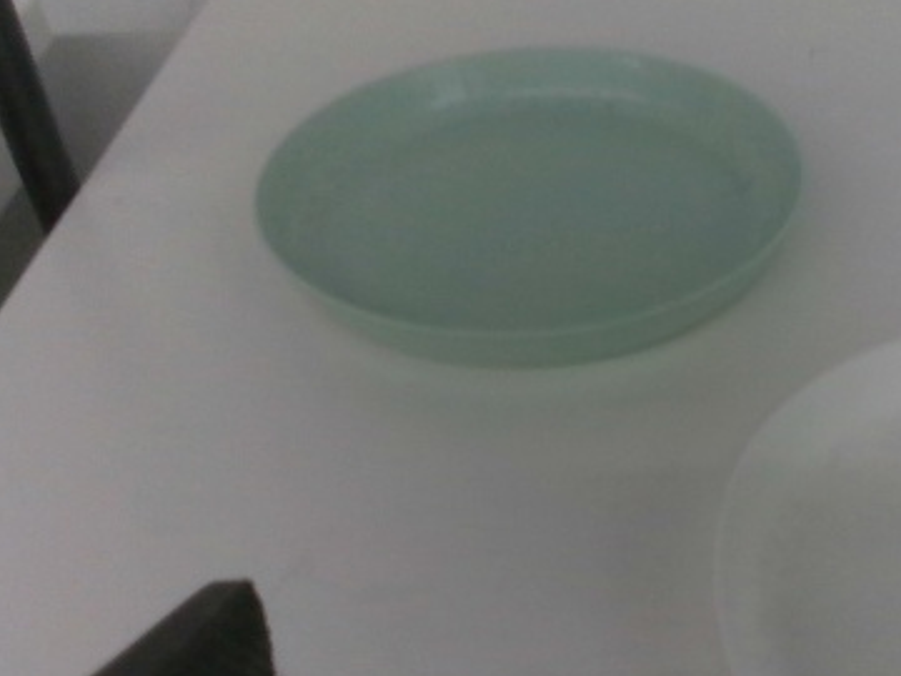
At which pixel can you see a mint bowl, and how far away, in centimetres? Answer: (529, 206), 41 centimeters
